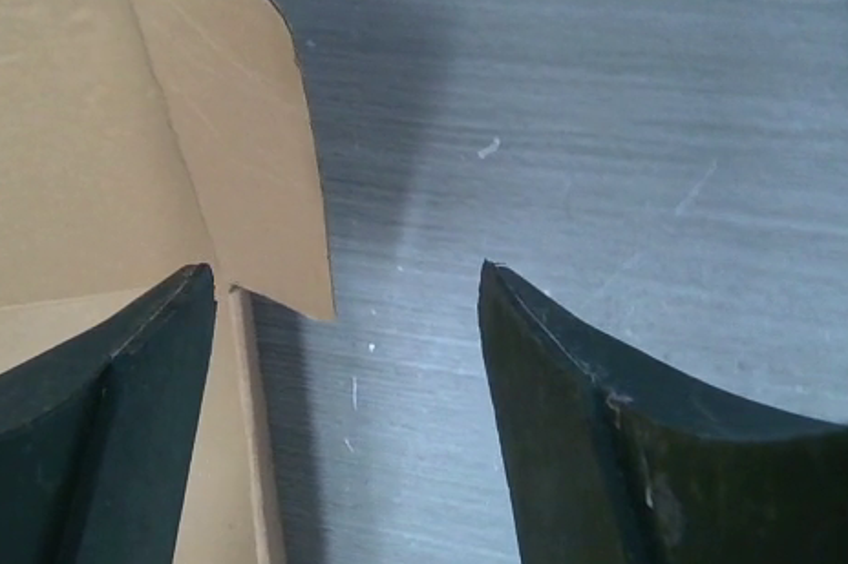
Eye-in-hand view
Need the left-right offset of the plain brown cardboard paper box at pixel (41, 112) wrt the fingertips. Use cm.
left by 9
